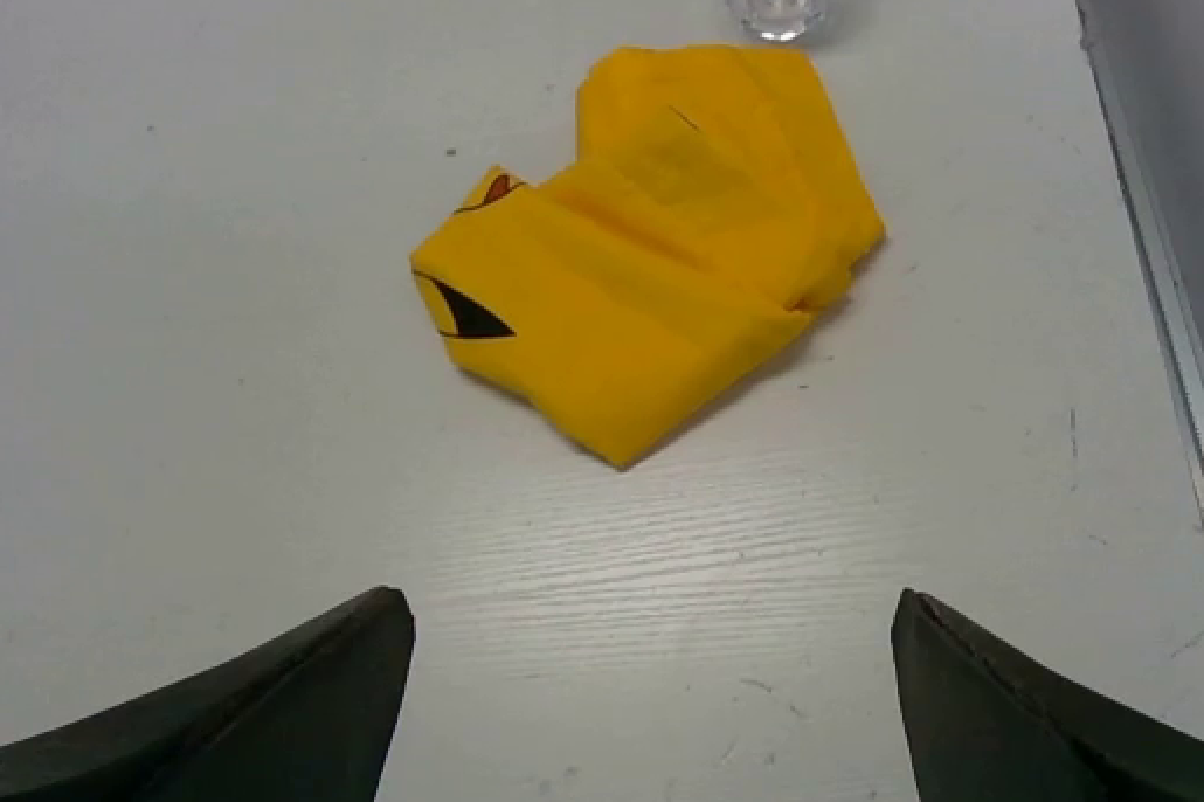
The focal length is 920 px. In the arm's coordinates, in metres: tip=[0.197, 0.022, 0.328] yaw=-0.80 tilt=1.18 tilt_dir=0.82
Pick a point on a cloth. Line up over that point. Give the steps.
Cloth: at (618, 288)
Going straight down, the gripper lands at: (747, 729)
Offset right in the image ~ -0.066 m
Offset up in the image ~ 0.230 m
Image right, in the arm's axes = (cos(yaw), sin(yaw)) = (cos(-0.80), sin(-0.80)) = (0.697, -0.717)
Image up, in the arm's axes = (-sin(yaw), cos(yaw)) = (0.717, 0.697)
Move = offset right * image right + offset up * image up = -0.066 * (0.697, -0.717) + 0.230 * (0.717, 0.697) = (0.119, 0.208) m
Goal = tip + move = (0.197, 0.022) + (0.119, 0.208) = (0.316, 0.230) m
Distance to move = sqrt(0.119**2 + 0.208**2) = 0.240 m
Lined up before the move (within 0.02 m)? 0.240 >= 0.02, so no
